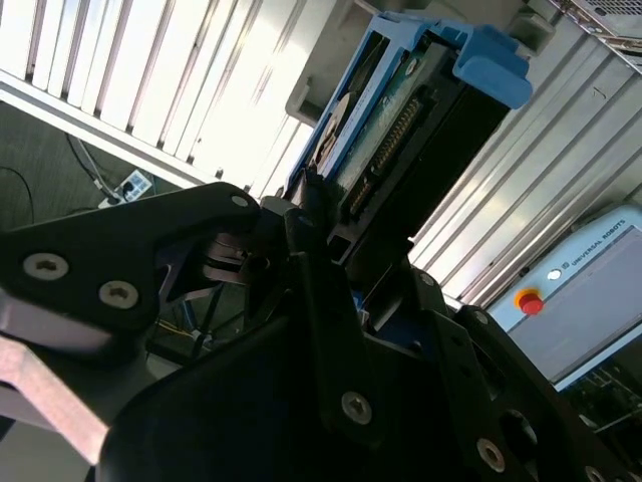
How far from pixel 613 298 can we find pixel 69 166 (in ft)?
5.254

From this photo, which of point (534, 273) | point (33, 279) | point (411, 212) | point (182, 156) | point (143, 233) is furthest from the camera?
point (534, 273)

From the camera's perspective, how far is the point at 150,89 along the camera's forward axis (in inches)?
18.24

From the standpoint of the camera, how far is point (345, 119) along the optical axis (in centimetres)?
17.6

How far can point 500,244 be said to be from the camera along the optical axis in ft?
1.842

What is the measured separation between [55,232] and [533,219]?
0.578 metres

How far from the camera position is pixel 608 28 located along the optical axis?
14.48 inches

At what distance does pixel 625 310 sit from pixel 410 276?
63.1cm

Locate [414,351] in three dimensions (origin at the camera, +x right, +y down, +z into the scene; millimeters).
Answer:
(24, 28, 100)

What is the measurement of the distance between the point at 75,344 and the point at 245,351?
0.028 meters

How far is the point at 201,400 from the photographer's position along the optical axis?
6.1 centimetres

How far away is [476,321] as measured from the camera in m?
0.116

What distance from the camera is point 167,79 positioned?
457mm

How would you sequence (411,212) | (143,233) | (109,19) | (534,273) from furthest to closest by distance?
(534,273) → (109,19) → (411,212) → (143,233)

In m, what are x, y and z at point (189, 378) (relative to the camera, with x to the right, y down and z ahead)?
(-0.021, 0.022, 0.064)

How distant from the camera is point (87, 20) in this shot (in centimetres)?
42.7

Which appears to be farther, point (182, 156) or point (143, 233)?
point (182, 156)

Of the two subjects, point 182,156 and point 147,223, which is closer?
point 147,223

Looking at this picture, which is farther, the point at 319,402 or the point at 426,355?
the point at 426,355

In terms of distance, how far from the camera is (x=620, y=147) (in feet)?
1.591

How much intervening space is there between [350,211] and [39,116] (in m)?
0.514

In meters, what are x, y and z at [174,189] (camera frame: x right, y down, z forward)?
(-0.523, -0.180, 1.434)

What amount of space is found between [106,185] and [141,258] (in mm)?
1562
